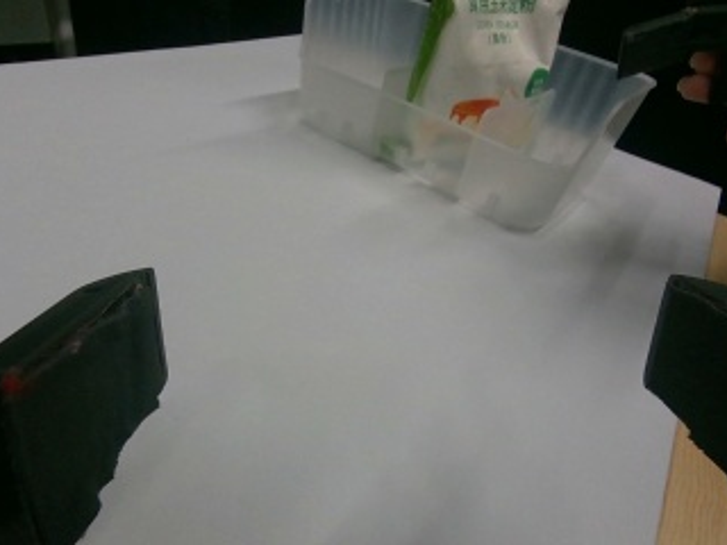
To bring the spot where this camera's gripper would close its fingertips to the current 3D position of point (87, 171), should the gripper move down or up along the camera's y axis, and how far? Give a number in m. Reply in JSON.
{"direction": "up", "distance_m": 0.066}

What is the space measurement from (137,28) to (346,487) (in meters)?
2.531

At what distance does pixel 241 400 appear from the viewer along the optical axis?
0.181 m

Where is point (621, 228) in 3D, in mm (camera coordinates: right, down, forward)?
(188, -32, 360)

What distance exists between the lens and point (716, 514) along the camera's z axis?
0.182 metres

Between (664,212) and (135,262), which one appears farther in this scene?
(664,212)

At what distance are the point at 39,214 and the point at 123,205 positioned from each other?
0.039m

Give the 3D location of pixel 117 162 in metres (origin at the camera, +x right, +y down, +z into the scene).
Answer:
(-0.150, -0.067, 0.297)

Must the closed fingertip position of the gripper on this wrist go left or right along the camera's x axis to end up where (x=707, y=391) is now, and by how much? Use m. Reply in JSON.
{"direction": "right", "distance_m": 0.044}

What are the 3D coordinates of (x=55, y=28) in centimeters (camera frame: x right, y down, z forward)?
(-96.0, -76.2, 151.8)

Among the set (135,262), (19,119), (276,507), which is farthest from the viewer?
(19,119)

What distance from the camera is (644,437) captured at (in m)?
0.204

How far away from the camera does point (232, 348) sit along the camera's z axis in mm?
200

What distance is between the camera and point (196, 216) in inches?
10.53

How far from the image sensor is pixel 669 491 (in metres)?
0.186

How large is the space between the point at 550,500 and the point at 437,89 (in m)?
0.259

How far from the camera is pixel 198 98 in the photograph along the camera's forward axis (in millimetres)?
400

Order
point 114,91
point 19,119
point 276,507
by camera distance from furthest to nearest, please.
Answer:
point 114,91 > point 19,119 > point 276,507

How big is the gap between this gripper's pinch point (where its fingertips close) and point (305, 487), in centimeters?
8.2

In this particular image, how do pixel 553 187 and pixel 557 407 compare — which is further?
pixel 553 187

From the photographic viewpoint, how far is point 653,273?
314mm

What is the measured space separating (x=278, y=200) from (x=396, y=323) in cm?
11.5

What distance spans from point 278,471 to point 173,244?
13.3 cm

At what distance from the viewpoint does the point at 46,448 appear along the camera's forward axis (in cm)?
6.2

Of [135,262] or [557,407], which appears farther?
[135,262]

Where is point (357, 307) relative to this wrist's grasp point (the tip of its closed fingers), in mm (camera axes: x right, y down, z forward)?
(-11, 9, 120)
